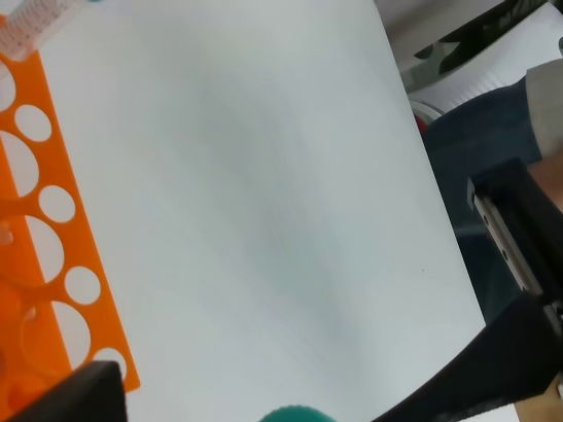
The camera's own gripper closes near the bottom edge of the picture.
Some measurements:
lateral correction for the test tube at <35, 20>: left
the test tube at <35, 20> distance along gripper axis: 6.5 inches
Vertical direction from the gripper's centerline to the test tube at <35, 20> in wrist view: up
